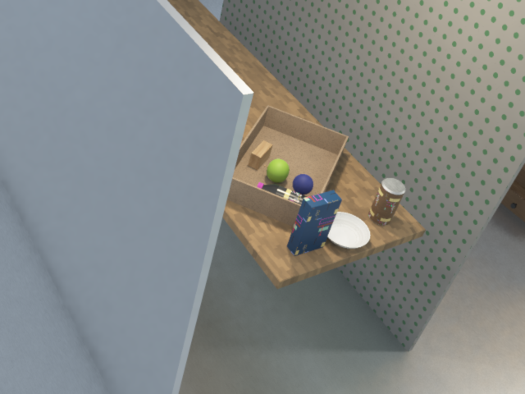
measured depth of the ball @ [303, 184]:
182 cm
straight-line distance the can @ [386, 201] to the block @ [260, 155]:
37 cm
depth reading for the block @ [260, 155]:
191 cm
the bowl @ [349, 231] observed depth:
183 cm
